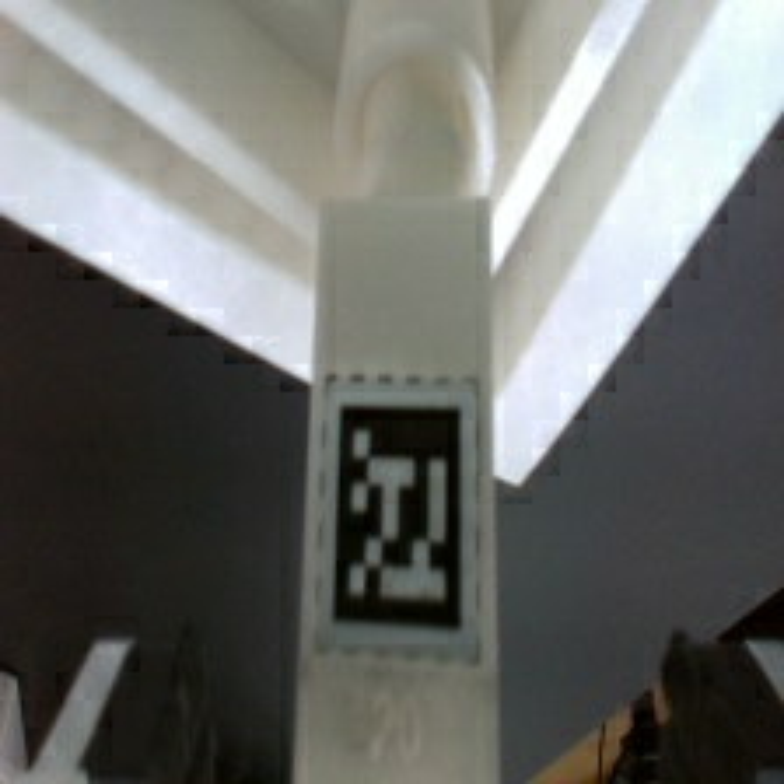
- sensor-to-black-and-white square tag sticker at [397, 565] distance: 3.4 inches
- the black-and-white square tag sticker at [397, 565] est. width: 1.0 inches
